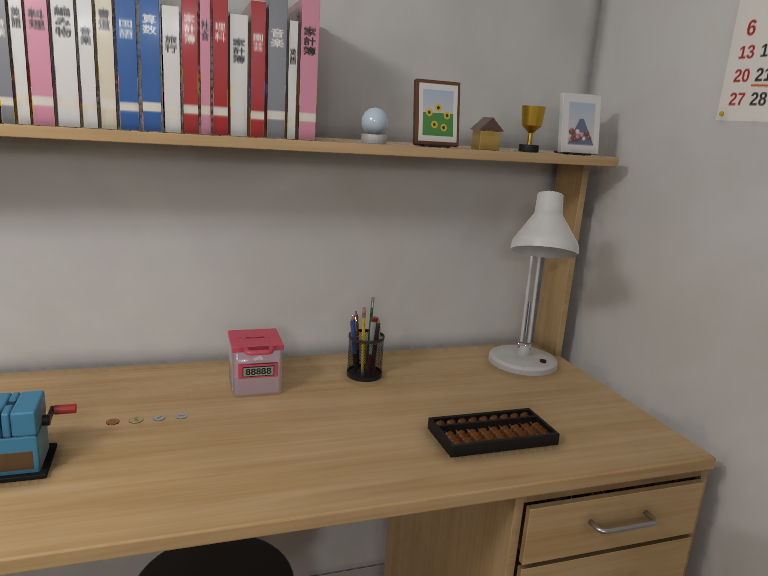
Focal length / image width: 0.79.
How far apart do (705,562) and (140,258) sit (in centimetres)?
133.6

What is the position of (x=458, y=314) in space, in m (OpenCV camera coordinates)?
(0.197, 0.070, 1.624)

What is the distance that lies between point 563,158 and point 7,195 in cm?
115.1

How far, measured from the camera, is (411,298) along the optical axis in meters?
1.568

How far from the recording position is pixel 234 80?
1110 millimetres

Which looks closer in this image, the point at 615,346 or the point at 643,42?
the point at 643,42

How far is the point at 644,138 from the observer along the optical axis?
1.383m

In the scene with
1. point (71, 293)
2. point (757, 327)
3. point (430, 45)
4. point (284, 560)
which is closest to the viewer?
point (757, 327)

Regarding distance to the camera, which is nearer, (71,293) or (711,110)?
(711,110)

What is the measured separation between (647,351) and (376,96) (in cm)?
84.2

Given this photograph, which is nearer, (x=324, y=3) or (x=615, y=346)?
(x=324, y=3)

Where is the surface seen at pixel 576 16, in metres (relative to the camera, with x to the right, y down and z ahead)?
(0.469, -0.661, 1.499)

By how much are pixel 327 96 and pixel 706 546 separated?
1232 mm

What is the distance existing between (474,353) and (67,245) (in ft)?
3.220

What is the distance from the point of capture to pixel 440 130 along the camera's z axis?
4.162 feet

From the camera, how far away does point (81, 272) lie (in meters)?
1.305

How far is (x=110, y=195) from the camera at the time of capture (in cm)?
128.2

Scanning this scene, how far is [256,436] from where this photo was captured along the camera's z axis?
1116 mm

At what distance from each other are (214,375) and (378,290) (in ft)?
1.450

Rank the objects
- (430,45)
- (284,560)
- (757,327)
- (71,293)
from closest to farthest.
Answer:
(757,327) → (284,560) → (71,293) → (430,45)

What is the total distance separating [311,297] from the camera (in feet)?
4.863

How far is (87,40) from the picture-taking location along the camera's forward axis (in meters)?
1.020

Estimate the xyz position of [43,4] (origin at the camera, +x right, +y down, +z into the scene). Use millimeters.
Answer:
(-547, -455, 988)
